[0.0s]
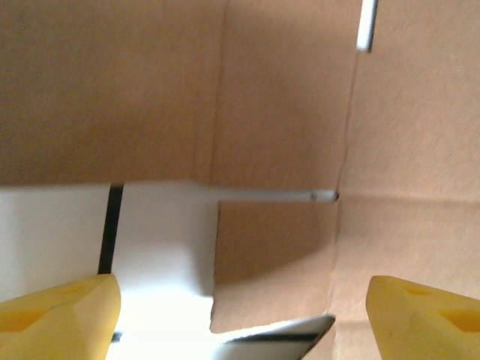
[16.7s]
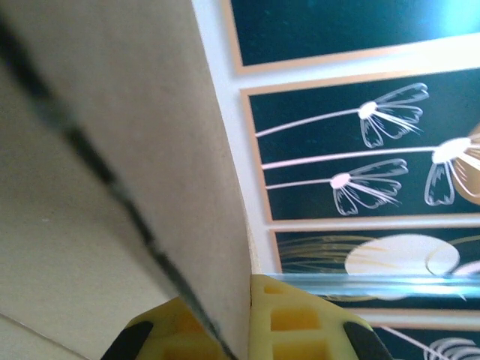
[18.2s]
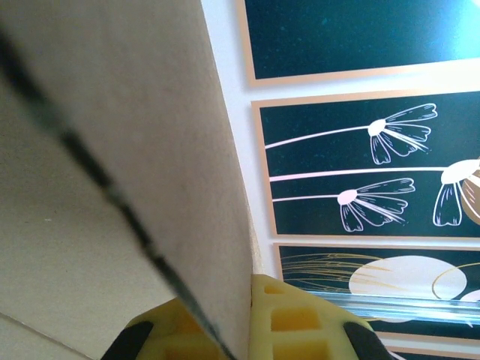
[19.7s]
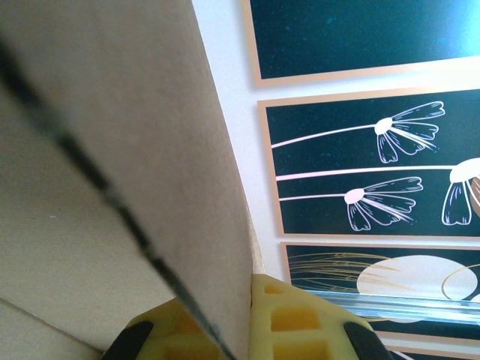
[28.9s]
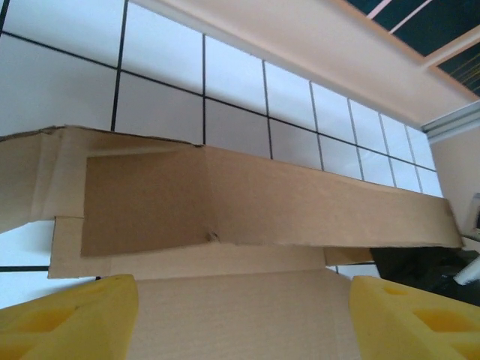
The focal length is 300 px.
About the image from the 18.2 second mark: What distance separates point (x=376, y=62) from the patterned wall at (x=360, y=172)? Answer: 0.183 meters
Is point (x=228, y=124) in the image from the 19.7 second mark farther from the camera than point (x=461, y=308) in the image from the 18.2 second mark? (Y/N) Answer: N
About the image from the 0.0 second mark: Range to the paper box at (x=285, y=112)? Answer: 0.100 meters
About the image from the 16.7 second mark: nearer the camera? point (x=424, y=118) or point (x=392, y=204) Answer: point (x=424, y=118)
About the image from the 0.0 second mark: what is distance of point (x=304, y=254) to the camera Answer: 0.110 meters
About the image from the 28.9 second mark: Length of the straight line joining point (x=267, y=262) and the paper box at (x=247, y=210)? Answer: 0.209 meters
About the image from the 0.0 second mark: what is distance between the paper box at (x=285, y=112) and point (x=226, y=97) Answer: 0.021 meters
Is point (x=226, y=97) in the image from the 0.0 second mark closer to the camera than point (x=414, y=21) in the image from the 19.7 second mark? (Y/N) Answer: Y
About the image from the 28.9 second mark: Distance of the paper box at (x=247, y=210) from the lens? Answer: 0.150 meters
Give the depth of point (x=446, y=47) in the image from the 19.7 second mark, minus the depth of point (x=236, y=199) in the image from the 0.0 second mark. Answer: 0.240 meters
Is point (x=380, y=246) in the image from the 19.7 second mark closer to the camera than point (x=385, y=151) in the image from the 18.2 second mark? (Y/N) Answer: N
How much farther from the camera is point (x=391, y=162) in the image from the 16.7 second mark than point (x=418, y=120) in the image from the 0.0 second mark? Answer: 0.370 meters
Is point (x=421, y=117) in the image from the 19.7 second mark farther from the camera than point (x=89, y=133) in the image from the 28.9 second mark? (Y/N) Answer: Y
